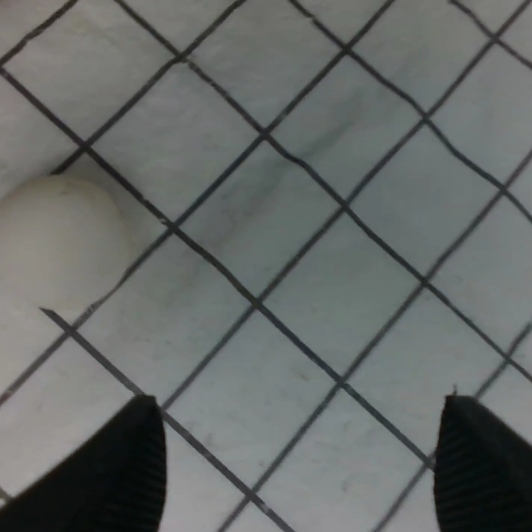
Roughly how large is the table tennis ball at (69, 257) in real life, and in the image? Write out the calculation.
Real span ≈ 4.0 cm
Opposite edges: (21, 185), (97, 299)
Apparent span = √((97 − 21)² + (299 − 185)²) = 137 px
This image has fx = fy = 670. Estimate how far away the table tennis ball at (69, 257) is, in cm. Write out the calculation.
Distance from the camera = focal length × real span ÷ apparent span = 670 × 4.0 ÷ 137 = 19.6 cm
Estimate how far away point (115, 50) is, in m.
0.24
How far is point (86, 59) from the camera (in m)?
0.24
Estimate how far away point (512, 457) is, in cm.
9.2
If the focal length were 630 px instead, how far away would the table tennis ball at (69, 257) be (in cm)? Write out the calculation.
Distance from the camera = focal length × real span ÷ apparent span = 630 × 4.0 ÷ 137 = 18.4 cm
